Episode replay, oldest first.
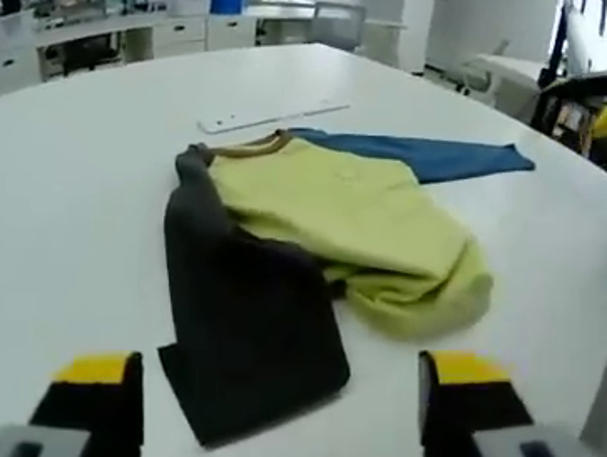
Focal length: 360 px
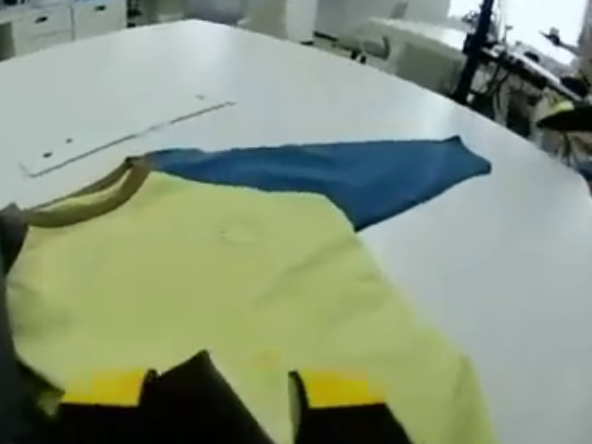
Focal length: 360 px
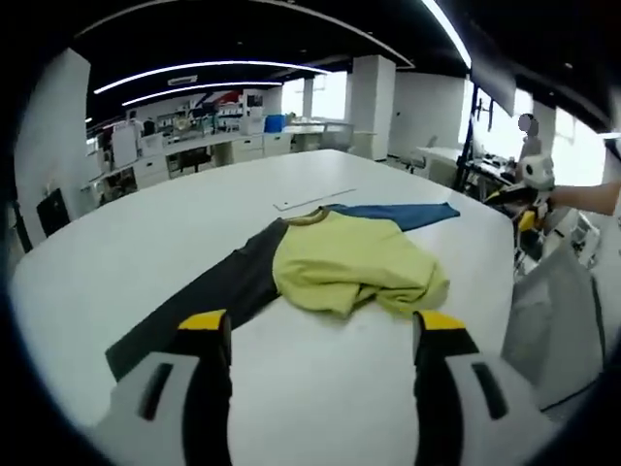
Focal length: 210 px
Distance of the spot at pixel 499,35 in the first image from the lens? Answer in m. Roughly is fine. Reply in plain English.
Looks like 3.9 m.
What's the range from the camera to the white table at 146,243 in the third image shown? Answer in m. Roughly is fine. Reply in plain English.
Its depth is about 0.4 m.
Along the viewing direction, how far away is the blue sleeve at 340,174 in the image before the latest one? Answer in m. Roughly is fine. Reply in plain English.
The blue sleeve at 340,174 in the image before the latest one sits about 0.4 m away.
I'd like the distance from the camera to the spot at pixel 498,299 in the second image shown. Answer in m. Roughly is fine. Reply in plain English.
It's 0.3 m away.
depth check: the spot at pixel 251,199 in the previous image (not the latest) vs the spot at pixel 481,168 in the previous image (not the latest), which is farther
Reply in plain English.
The spot at pixel 481,168 in the previous image (not the latest) is the farther one.
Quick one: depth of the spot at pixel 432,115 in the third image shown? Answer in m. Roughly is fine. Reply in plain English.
Its depth is about 4.0 m.
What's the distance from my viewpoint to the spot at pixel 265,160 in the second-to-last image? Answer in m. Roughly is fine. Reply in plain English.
That's 0.4 m.
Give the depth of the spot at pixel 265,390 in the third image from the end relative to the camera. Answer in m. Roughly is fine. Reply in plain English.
0.2 m, roughly.
